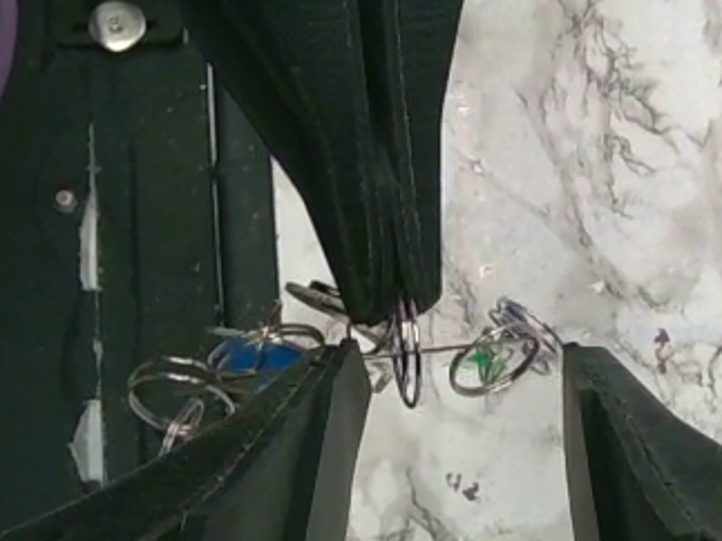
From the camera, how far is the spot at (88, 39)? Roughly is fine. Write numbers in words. twenty inches
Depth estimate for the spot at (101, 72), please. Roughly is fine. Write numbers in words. twenty inches
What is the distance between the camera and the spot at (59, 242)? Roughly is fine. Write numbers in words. nineteen inches
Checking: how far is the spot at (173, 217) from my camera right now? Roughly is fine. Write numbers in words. nineteen inches
